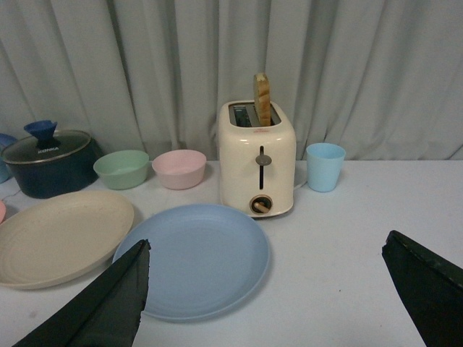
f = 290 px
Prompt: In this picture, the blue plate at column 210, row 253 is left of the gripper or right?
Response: Left

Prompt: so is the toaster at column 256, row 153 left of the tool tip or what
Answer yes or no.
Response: No

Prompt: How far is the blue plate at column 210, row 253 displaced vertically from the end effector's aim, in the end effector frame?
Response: Down by 25.4 cm

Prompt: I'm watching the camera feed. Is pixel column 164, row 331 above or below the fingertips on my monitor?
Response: Below

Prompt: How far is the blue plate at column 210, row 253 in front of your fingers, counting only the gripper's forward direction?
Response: 24.9 cm

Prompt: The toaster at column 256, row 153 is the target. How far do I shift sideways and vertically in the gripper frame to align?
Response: Right by 2.8 cm, then down by 12.3 cm

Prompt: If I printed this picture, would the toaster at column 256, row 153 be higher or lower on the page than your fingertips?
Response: Higher

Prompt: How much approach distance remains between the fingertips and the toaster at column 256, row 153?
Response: 33.0 cm

